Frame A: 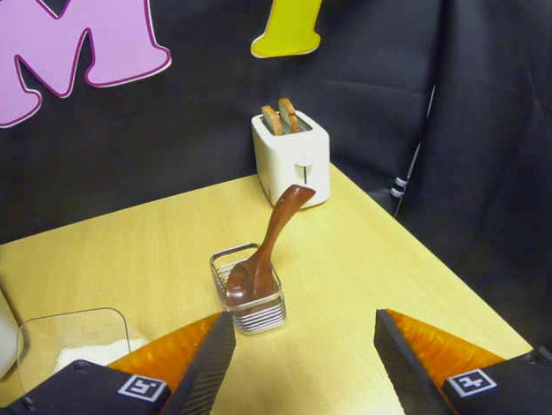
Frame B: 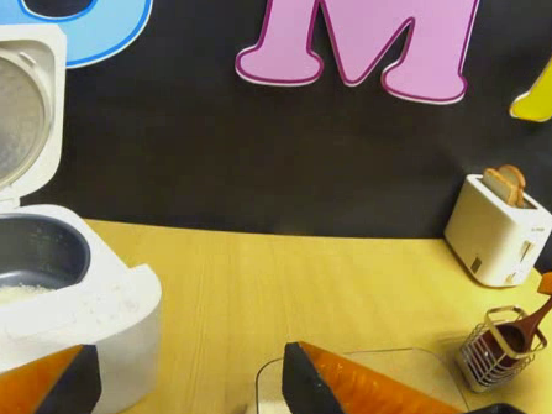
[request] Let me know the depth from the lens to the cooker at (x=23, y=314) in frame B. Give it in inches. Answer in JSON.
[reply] {"estimate_in": 9.4}
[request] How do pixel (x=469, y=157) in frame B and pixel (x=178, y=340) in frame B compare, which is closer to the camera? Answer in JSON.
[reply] {"estimate": "pixel (x=178, y=340) in frame B"}
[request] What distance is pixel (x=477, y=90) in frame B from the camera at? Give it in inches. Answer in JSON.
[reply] {"estimate_in": 21.9}
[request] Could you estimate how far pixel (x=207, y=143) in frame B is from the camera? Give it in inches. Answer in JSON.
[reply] {"estimate_in": 22.2}
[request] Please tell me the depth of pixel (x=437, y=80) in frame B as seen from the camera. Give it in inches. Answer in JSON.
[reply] {"estimate_in": 20.9}
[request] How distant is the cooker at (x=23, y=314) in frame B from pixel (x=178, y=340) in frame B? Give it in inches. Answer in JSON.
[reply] {"estimate_in": 10.3}
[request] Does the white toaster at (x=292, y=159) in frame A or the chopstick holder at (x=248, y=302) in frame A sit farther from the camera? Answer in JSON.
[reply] {"estimate": "white toaster"}
